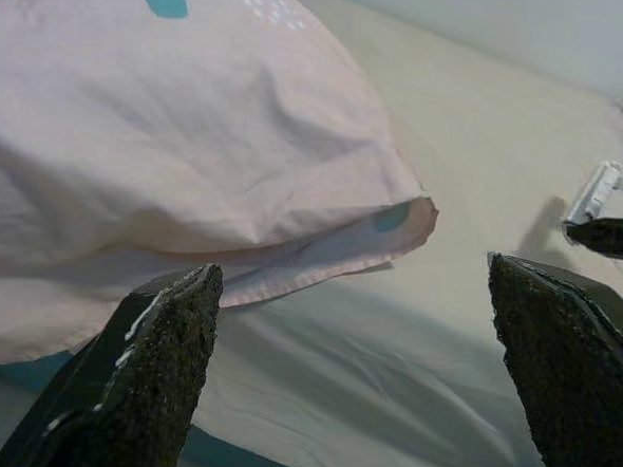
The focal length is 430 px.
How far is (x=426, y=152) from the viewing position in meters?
0.476

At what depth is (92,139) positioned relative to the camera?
21.0cm

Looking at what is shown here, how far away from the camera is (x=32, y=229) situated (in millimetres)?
226

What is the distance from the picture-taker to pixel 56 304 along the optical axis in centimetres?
27.1

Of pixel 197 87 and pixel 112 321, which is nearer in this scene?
pixel 112 321

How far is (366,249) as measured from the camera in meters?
0.307

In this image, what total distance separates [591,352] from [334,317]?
0.833ft

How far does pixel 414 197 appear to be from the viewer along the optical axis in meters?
0.264

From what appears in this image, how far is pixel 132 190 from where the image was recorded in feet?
0.713

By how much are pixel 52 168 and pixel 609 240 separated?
0.376 m

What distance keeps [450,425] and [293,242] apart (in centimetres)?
19.5

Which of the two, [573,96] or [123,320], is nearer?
[123,320]

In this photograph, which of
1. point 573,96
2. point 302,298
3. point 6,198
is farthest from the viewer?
point 573,96

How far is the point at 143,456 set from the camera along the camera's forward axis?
66mm

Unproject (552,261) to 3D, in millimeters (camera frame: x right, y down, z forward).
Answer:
(217, 25, 383)

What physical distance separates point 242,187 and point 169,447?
0.185 m

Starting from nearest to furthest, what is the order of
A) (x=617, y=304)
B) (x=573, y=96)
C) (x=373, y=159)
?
(x=617, y=304) → (x=373, y=159) → (x=573, y=96)

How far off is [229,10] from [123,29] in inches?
2.48

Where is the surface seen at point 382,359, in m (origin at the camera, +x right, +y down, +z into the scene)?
(0.053, 0.094, 0.320)

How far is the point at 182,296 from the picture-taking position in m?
0.081

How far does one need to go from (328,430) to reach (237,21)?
1.087 feet

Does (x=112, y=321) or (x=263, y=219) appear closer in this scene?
(x=112, y=321)

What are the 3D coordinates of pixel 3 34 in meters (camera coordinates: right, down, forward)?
(-0.145, -0.094, 0.201)
